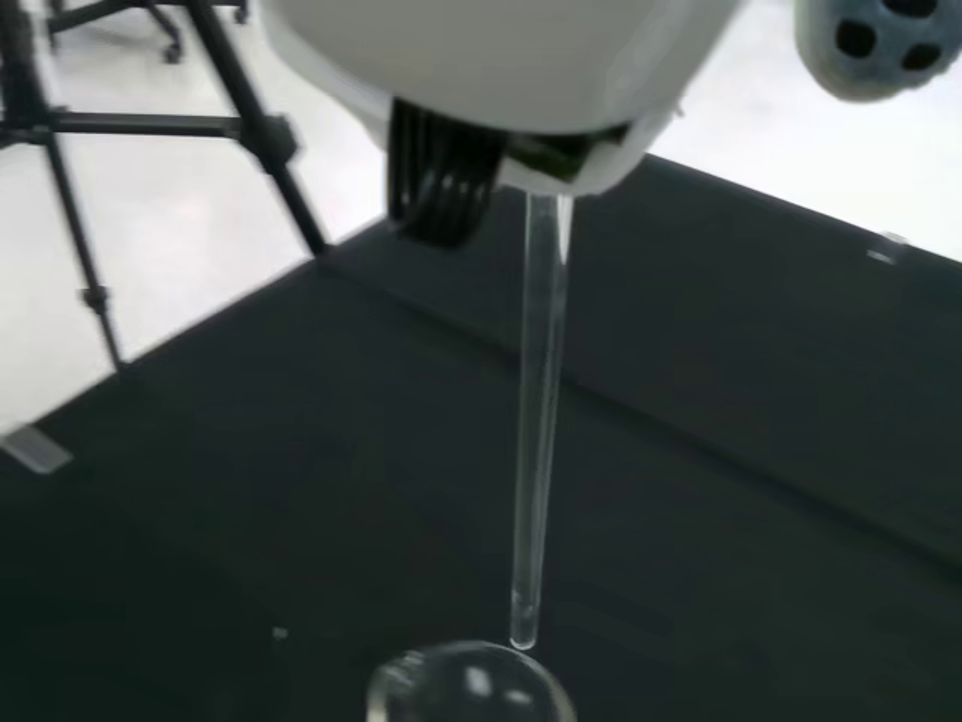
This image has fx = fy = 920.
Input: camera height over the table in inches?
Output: 15.7 inches
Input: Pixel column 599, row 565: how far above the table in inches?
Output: 0.0 inches
